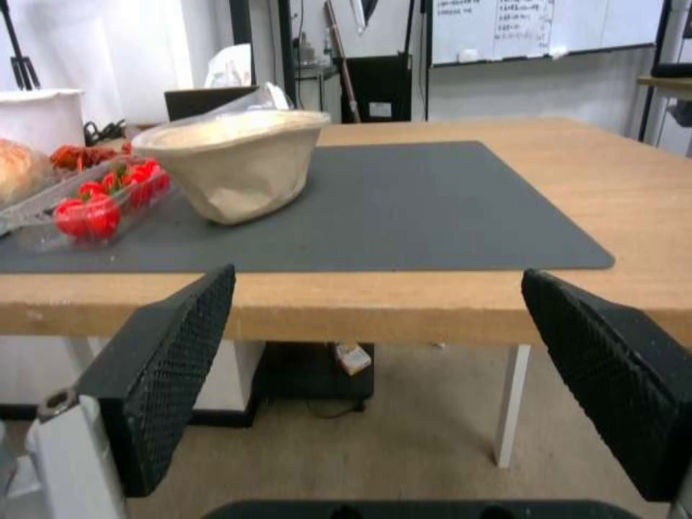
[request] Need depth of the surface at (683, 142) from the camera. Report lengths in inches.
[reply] Its depth is about 94.3in.
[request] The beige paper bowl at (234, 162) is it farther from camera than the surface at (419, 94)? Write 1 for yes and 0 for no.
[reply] 0
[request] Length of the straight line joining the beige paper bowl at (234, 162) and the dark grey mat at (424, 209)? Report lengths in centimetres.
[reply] They're about 18.0cm apart.
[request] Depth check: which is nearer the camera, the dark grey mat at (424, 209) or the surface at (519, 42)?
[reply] The nearer one is the dark grey mat at (424, 209).
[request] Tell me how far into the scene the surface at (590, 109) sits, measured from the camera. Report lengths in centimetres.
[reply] 264.5cm, roughly.
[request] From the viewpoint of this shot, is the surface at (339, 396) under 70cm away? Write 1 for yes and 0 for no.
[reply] 0
